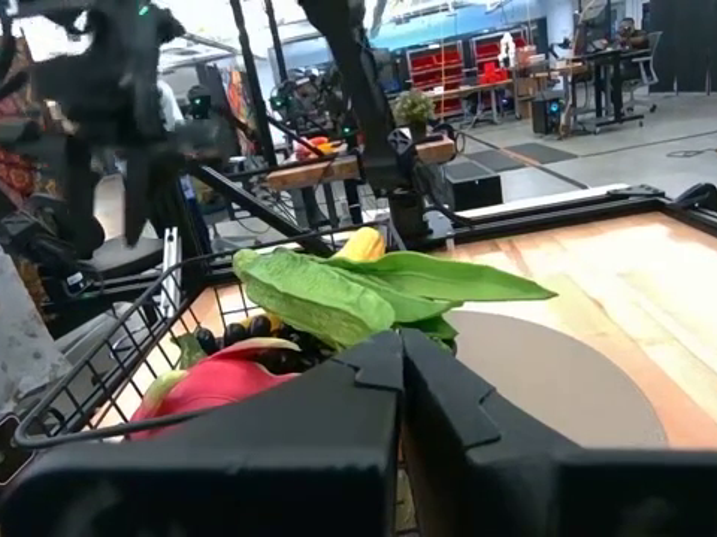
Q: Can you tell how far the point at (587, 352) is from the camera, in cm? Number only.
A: 40.8
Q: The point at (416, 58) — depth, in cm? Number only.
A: 506.7
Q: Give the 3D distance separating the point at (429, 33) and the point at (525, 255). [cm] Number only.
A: 498.3
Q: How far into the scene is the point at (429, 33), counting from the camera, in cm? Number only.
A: 498.6
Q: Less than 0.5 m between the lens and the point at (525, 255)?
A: no
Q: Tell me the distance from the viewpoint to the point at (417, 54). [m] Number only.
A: 5.050
